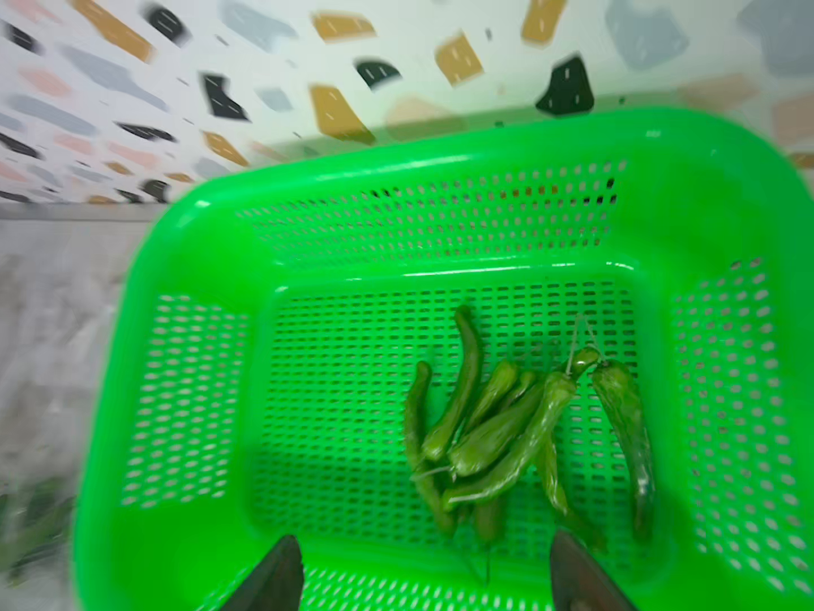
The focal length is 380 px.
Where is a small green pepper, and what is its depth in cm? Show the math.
Position in the image: (440, 437)
Opposite edges: (437, 460), (472, 324)
Size in pixels = sqrt((472 - 437)^2 + (460 - 324)^2) = 140 px
Actual size ≈ 8.9 cm
Distance from the camera = focal length * actual size / size in pixels = 380 * 8.9 / 140 = 24.2 cm
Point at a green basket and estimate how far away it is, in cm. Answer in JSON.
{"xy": [643, 220], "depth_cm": 22.3}
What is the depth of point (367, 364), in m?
0.295
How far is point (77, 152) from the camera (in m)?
0.357
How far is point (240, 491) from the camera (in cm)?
29.8
